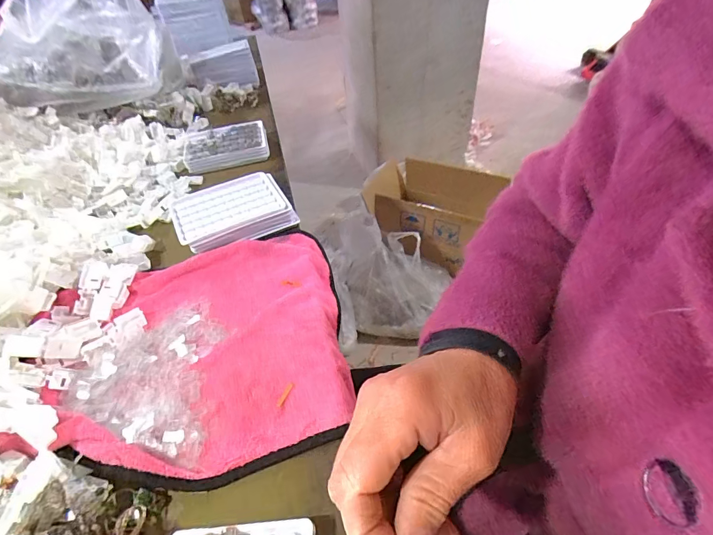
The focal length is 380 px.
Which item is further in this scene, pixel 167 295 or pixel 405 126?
pixel 405 126

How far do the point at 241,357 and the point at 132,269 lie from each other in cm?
18.6

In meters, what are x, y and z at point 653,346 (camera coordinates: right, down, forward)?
(0.142, 0.037, 0.182)

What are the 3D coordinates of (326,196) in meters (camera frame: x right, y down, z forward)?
(-0.137, -0.322, 1.726)

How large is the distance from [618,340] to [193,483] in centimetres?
29.8

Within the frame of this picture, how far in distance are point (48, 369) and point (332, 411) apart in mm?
261

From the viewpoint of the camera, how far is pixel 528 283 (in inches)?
10.41

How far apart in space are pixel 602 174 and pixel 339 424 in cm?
26.5

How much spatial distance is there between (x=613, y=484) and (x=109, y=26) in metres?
0.718

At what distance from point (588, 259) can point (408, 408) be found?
156mm

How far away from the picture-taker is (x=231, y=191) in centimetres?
49.7

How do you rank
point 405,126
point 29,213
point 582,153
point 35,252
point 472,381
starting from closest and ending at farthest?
point 472,381, point 582,153, point 35,252, point 29,213, point 405,126

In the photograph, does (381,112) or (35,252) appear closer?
(35,252)

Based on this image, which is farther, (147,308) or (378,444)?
(147,308)

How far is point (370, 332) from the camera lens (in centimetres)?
116.7

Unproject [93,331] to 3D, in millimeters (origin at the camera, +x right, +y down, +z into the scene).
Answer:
(-260, 63, 377)

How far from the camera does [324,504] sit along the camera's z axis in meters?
0.272

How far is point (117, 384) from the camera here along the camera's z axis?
341 mm

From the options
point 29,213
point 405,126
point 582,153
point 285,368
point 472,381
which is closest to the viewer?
point 472,381

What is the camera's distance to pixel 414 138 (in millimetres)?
1854

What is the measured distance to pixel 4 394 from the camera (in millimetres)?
303

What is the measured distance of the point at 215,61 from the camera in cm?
74.7

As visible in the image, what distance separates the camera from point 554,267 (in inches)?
11.05
